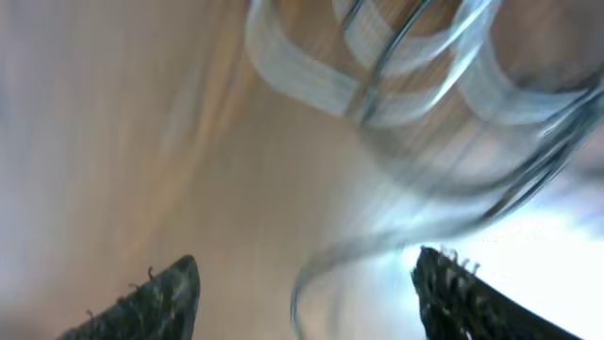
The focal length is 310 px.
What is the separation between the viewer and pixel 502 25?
18.5cm

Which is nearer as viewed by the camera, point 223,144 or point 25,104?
point 223,144

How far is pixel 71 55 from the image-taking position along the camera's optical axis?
1.023 feet

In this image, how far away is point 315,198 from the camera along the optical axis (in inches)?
10.28

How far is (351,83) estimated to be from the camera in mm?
225

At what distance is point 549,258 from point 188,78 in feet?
1.03

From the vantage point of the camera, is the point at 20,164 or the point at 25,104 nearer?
the point at 25,104

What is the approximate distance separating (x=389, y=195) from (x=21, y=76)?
420 mm

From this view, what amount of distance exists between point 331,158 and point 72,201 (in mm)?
339

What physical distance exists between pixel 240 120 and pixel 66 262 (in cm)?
35.4

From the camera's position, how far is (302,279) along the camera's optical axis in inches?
11.38

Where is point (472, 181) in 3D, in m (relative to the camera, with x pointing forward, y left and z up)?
(0.215, -0.122, -0.009)

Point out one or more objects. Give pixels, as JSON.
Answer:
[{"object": "white cable", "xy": [311, 80]}]

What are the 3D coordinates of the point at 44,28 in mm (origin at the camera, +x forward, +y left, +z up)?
(314, 263, 145)

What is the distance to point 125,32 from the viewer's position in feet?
0.93

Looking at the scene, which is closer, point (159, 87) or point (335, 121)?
point (335, 121)

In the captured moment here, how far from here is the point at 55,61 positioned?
1.055 feet

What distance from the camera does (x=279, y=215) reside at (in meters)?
0.28
